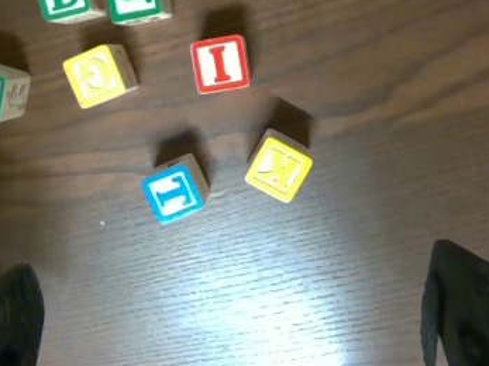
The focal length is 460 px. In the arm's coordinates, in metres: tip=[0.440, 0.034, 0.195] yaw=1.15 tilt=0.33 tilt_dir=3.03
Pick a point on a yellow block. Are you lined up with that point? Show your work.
Yellow block: pixel (282, 165)
Where the gripper would land: (253, 145)
Offset right in the image ≈ 0.017 m
Offset up in the image ≈ -0.009 m
Image right, in the arm's axes = (cos(yaw), sin(yaw)) = (cos(1.15), sin(1.15)) = (0.408, 0.913)
Image up, in the arm's axes = (-sin(yaw), cos(yaw)) = (-0.913, 0.408)
Move = offset right × image right + offset up × image up = 0.017 × (0.408, 0.913) + (-0.009) × (-0.913, 0.408) = (0.015, 0.012) m
New position = tip + move = (0.440, 0.034) + (0.015, 0.012) = (0.455, 0.046) m
Distance to move = √(0.015² + 0.012²) = 0.019 m
Lined up (within 0.02 m)? 0.019 < 0.02, so yes
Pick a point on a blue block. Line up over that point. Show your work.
Blue block: pixel (169, 187)
Where the gripper would land: (253, 145)
Offset right in the image ≈ -0.049 m
Offset up in the image ≈ -0.024 m
Image right, in the arm's axes = (cos(yaw), sin(yaw)) = (cos(1.15), sin(1.15)) = (0.408, 0.913)
Image up, in the arm's axes = (-sin(yaw), cos(yaw)) = (-0.913, 0.408)
Move = offset right × image right + offset up × image up = -0.049 × (0.408, 0.913) + (-0.024) × (-0.913, 0.408) = (0.002, -0.055) m
New position = tip + move = (0.440, 0.034) + (0.002, -0.055) = (0.442, -0.021) m
Distance to move = √(0.002² + (-0.055)²) = 0.055 m
Lined up before the move (within 0.02 m)? 0.055 ≥ 0.02, so no
